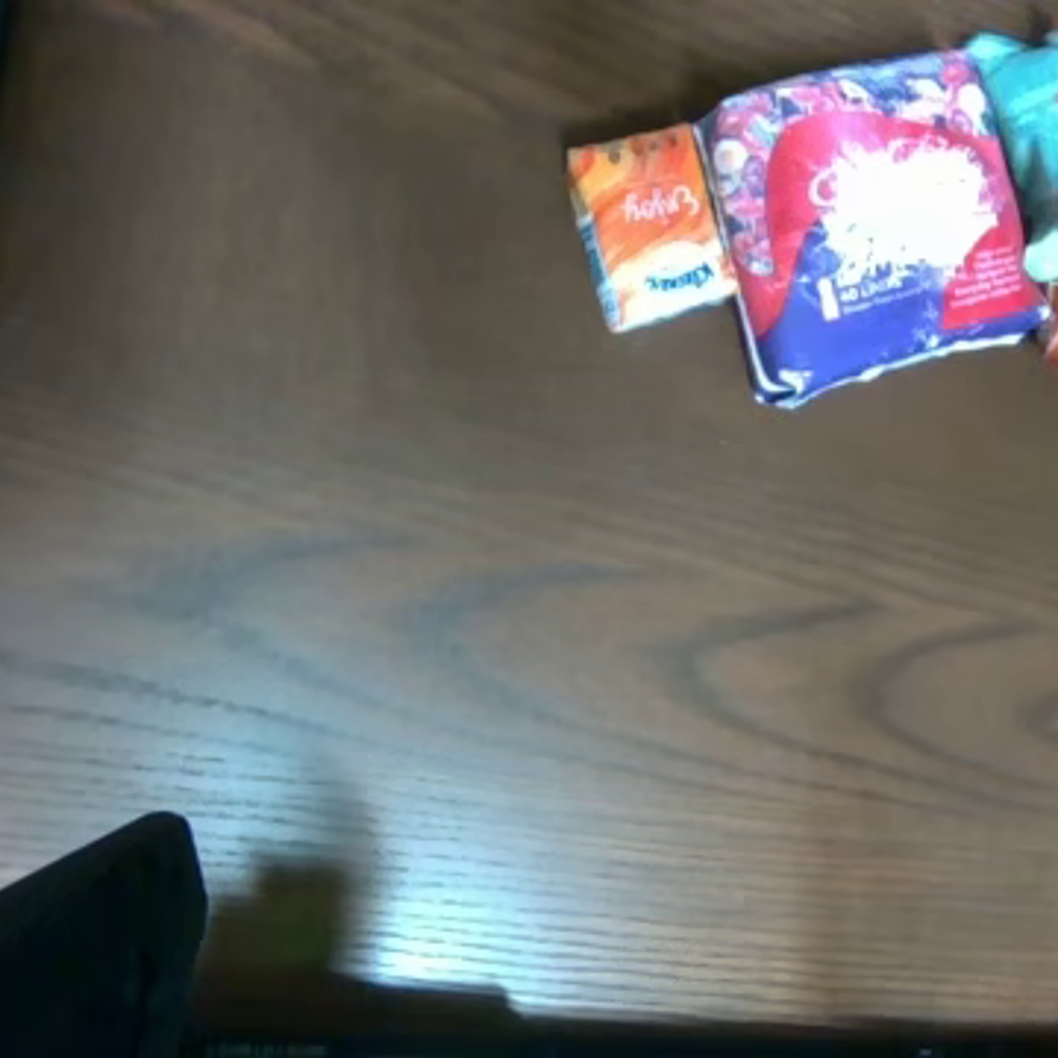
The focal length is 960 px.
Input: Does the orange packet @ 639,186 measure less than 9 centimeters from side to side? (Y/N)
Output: Y
